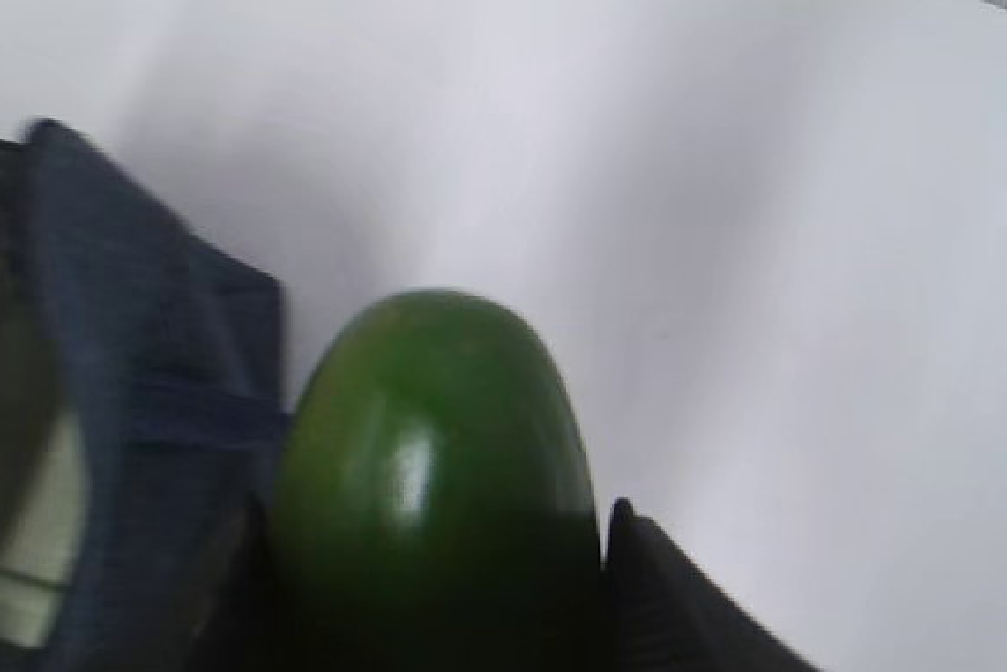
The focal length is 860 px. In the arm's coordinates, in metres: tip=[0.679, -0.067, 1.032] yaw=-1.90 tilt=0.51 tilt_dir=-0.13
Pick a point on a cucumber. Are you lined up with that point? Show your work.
Cucumber: pixel (440, 584)
Going straight down, the gripper lands at: (438, 573)
Gap right in the image ≈ 0.003 m
Gap up in the image ≈ 0.002 m
Image right, in the arm's axes = (cos(yaw), sin(yaw)) = (cos(-1.90), sin(-1.90)) = (-0.323, -0.946)
Image up, in the arm's axes = (-sin(yaw), cos(yaw)) = (0.946, -0.323)
Move = gap right × image right + gap up × image up = 0.003 × (-0.323, -0.946) + 0.002 × (0.946, -0.323) = (0.001, -0.003) m
Goal = tip + move = (0.679, -0.067) + (0.001, -0.003) = (0.680, -0.070) m
Length of the move = √(0.001² + (-0.003)²) = 0.003 m
Lined up (within 0.02 m)? 0.003 < 0.02, so yes
